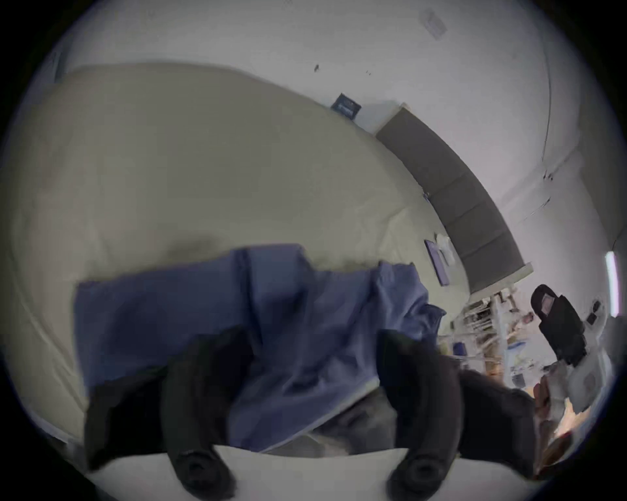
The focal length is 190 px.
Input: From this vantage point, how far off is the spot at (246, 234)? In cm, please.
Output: 18.7 cm
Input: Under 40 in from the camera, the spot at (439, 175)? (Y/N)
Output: Y
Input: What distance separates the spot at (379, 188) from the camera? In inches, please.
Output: 19.2 in
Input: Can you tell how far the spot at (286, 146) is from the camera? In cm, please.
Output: 32.7 cm
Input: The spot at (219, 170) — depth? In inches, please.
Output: 8.1 in
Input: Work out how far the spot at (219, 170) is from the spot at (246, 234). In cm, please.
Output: 10.2 cm
